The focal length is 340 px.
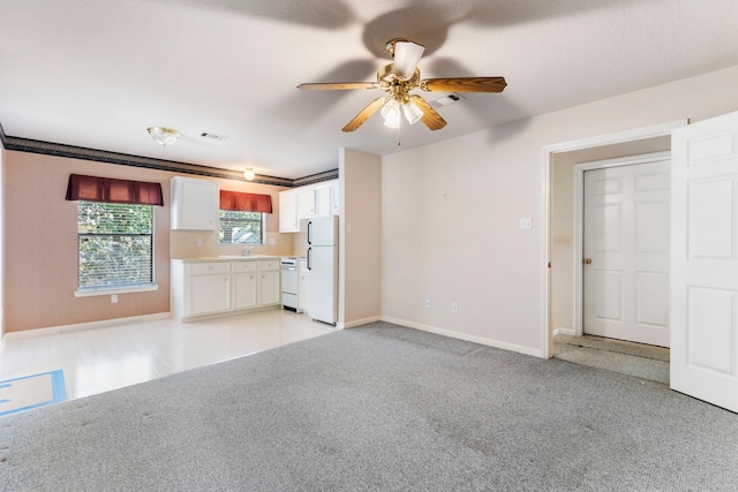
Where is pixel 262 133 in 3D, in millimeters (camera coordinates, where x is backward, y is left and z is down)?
(-3807, 1178, -1248)

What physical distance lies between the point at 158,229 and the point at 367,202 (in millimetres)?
3081

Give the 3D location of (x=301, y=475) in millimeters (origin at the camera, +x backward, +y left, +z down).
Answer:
(-1645, 322, 1095)

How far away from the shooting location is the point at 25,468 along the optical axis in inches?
66.9

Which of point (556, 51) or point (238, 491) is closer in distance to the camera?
point (238, 491)

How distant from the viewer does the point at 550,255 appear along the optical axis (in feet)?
10.9

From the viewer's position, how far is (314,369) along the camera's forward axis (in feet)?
9.87

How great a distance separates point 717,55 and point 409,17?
6.83 ft

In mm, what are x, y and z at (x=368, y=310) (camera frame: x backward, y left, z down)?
(-4723, 8, 885)

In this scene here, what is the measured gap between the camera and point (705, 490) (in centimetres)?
153

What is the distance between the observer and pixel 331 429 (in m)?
2.04

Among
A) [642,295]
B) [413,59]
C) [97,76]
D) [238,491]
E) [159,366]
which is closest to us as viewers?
[238,491]

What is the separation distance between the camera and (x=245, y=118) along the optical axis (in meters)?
3.35

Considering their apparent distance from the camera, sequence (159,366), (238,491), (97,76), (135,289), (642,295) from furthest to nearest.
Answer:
(135,289) → (642,295) → (159,366) → (97,76) → (238,491)

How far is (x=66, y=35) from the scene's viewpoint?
6.63 ft

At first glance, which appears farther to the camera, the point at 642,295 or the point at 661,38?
the point at 642,295

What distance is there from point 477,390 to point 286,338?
2.32 meters

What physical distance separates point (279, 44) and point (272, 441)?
2350 mm

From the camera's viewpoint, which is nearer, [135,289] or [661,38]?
[661,38]

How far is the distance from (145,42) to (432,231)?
322 centimetres

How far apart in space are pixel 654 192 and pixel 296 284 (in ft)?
15.4

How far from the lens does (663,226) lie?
11.9 ft

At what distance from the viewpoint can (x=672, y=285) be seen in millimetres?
2586
